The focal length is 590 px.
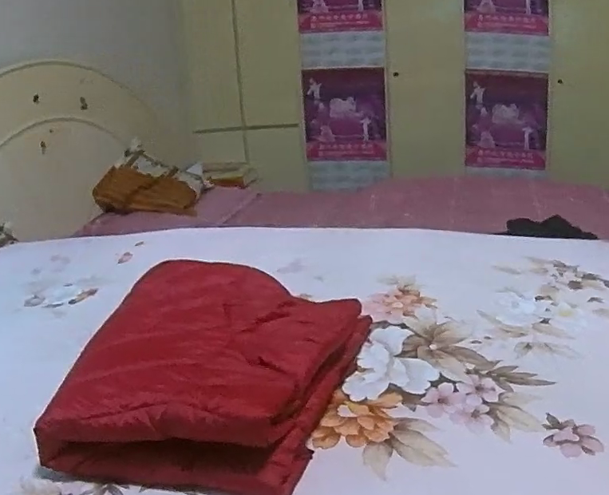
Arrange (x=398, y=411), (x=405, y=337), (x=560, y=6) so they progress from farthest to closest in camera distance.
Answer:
(x=560, y=6) → (x=405, y=337) → (x=398, y=411)

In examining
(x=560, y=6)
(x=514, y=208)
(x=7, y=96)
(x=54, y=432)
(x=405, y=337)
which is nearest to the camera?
(x=54, y=432)

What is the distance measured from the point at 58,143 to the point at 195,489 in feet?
5.528

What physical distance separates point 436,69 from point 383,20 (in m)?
0.332

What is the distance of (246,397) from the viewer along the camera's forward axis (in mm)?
423

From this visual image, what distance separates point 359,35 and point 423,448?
2.462m

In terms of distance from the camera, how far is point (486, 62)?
256.0cm

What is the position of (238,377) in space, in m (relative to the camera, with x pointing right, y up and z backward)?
(-0.052, -0.099, -0.450)

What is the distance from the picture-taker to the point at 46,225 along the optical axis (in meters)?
1.793

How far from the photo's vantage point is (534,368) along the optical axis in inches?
22.20

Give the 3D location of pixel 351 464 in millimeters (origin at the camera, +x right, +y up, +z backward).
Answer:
(37, -169, -445)

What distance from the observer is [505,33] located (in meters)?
2.491

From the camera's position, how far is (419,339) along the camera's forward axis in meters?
0.632

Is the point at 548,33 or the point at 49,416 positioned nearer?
the point at 49,416

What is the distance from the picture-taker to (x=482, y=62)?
8.410 ft

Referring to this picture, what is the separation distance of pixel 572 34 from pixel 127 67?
192.4 cm

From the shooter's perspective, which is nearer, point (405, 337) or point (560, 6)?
point (405, 337)

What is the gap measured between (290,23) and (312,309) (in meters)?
2.369

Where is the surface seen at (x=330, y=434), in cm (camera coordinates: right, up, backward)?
(2.2, -15.7, -48.5)

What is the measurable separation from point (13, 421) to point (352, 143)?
2.434 metres

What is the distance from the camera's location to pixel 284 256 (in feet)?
2.923

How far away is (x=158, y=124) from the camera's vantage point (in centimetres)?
255.7

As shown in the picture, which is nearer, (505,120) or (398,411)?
(398,411)
